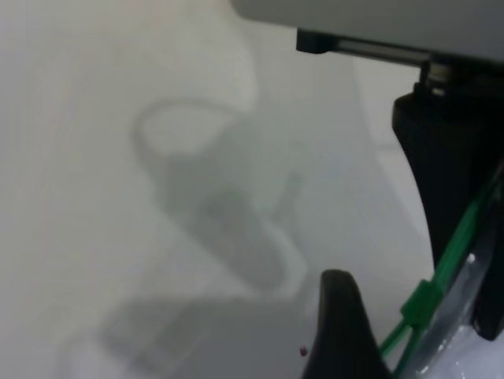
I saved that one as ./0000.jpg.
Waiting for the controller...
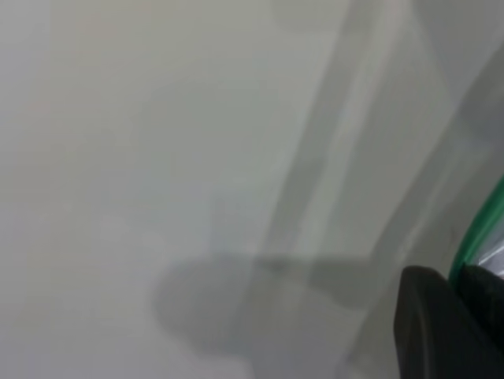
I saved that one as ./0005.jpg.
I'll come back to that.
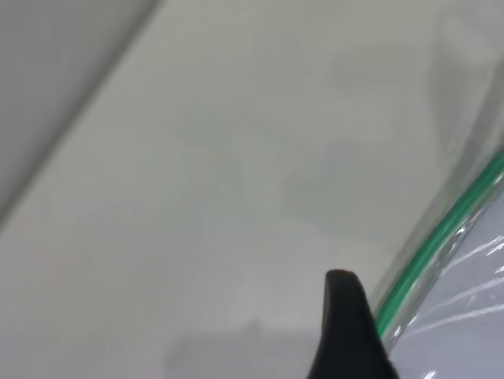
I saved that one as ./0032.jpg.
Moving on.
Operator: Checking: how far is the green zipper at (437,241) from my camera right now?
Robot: 0.298 m.
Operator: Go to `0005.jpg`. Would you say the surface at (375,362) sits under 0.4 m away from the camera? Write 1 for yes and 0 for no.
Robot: 1
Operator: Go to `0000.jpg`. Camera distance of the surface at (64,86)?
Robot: 0.277 m.
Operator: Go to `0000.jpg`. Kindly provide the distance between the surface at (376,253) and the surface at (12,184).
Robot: 0.196 m.
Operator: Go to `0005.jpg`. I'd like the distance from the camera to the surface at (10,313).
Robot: 0.181 m.
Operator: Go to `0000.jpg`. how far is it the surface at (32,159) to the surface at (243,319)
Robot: 0.141 m.
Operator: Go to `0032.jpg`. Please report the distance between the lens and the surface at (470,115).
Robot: 0.321 m.
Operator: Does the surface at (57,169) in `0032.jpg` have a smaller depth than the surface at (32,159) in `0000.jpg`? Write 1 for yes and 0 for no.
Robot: 0
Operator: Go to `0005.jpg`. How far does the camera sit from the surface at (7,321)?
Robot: 0.181 m.
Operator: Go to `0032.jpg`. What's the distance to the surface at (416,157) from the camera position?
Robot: 0.313 m.
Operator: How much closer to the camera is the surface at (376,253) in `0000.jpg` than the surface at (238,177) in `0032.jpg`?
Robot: 0.048 m.
